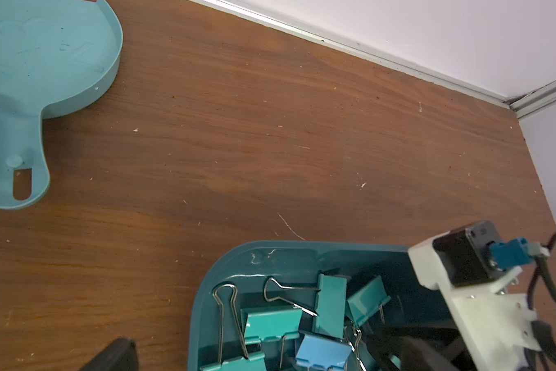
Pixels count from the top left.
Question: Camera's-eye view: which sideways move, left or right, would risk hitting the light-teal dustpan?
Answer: left

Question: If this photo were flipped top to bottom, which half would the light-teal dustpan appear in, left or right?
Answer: left

